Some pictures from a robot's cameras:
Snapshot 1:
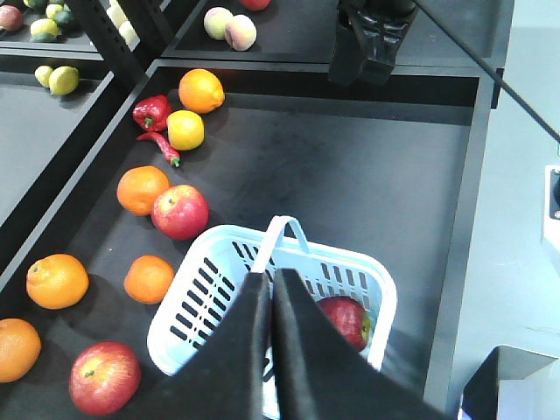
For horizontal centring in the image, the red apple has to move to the right.
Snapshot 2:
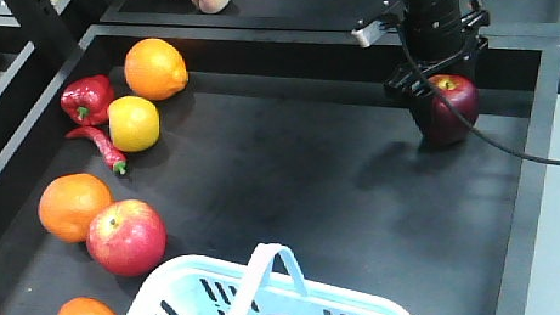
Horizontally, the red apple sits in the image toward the left.
